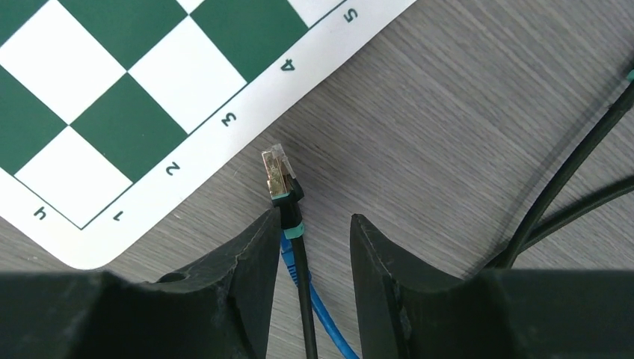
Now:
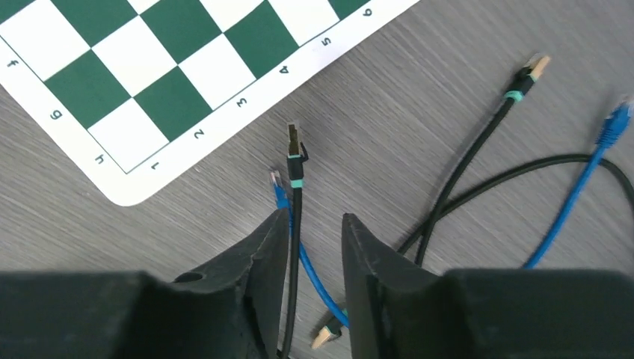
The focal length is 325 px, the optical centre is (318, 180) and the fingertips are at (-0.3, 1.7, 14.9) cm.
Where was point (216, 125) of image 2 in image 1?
[196, 154]
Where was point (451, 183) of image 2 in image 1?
[537, 206]
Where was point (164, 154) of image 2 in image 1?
[129, 200]
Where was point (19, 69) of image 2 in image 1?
out of view
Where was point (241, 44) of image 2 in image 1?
[219, 30]
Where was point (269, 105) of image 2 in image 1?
[270, 119]
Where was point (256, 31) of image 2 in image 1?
[240, 9]
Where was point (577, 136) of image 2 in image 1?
out of view
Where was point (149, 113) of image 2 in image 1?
[97, 145]
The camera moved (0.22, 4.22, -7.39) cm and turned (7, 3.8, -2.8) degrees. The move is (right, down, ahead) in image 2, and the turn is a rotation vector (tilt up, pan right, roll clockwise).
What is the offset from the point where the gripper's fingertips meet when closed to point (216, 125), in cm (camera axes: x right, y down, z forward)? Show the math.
Same point in image 1: (196, 154)
Lens distortion: small
Corrected for the turn = (196, 154) rotated by (-7, -3.8, 2.8) degrees = (172, 187)
Parallax in y = 187 - 125 = 62 px
Pixels from centre = 187 - 180 = 7 px
Depth = (focal length * move down - pixels from centre * move ahead) / parallax = (325 * 4.22 - 7 * (-7.39)) / 62 = (1371.5 - (-51.73)) / 62 = 1423.23 / 62 = 23.0 cm
Right of the camera = (x - centre x) * depth / focal length = (216 - 318) * 23.0 / 325 = -7.2 cm
Down from the camera = (y - centre y) * depth / focal length = (125 - 180) * 23.0 / 325 = -3.9 cm
From the fingertips = (right, down, depth) - fingertips = (-7.2, -3.9, 23.0) - (-0.3, 1.7, 14.9) = (-6.9, -5.6, 8.1) cm
Between the fingers? no
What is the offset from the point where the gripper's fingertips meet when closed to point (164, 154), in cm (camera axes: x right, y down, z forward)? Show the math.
Same point in image 1: (129, 200)
Lens distortion: small
Corrected for the turn = (129, 200) rotated by (-7, -3.8, 2.8) degrees = (94, 232)
Parallax in y = 232 - 154 = 78 px
Pixels from centre = 232 - 180 = 52 px
Depth = (focal length * move down - pixels from centre * move ahead) / parallax = (325 * 4.22 - 52 * (-7.39)) / 78 = (1371.5 - (-384.28)) / 78 = 1755.78 / 78 = 22.5 cm
Right of the camera = (x - centre x) * depth / focal length = (164 - 318) * 22.5 / 325 = -10.7 cm
Down from the camera = (y - centre y) * depth / focal length = (154 - 180) * 22.5 / 325 = -1.8 cm
From the fingertips = (right, down, depth) - fingertips = (-10.7, -1.8, 22.5) - (-0.3, 1.7, 14.9) = (-10.4, -3.5, 7.6) cm
Between the fingers? no
